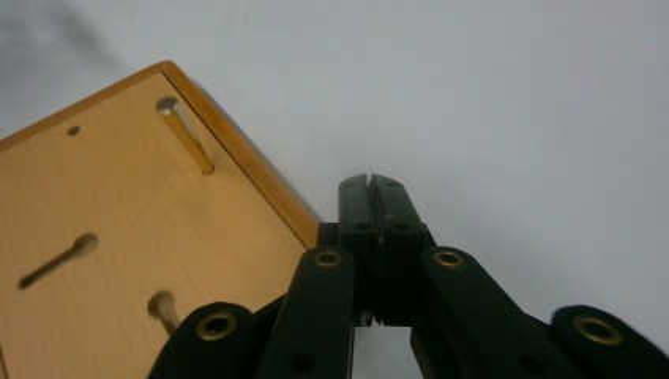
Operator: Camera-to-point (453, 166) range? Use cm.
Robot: 17.2 cm
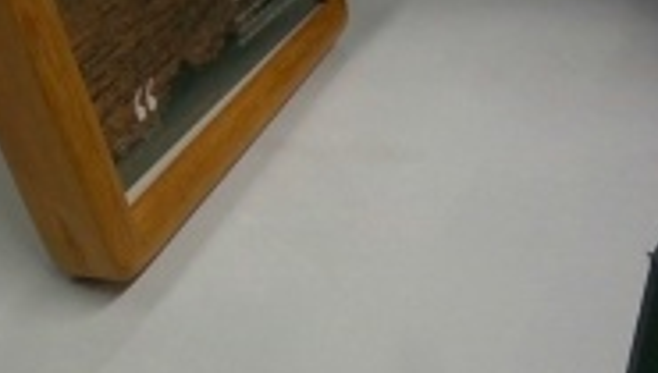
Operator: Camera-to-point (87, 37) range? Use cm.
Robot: 16.8 cm
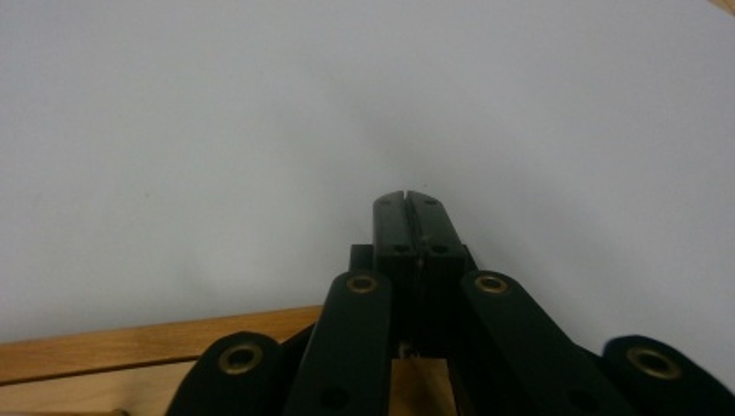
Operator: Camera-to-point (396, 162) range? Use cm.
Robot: 14.1 cm
